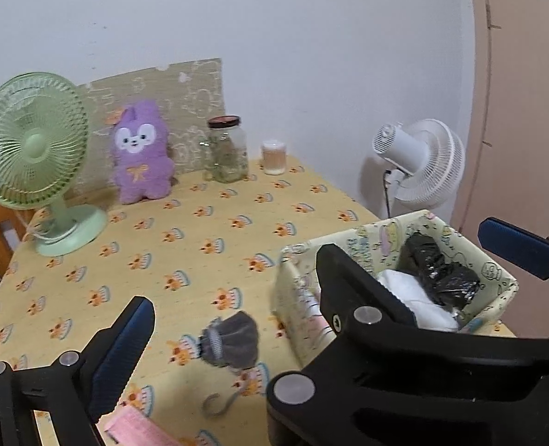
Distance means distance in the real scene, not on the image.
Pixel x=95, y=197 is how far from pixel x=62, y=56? 36.0 centimeters
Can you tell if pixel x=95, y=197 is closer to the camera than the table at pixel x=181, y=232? No
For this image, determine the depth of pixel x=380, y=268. 31.3 centimeters
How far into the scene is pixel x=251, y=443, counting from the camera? 18.8 centimeters
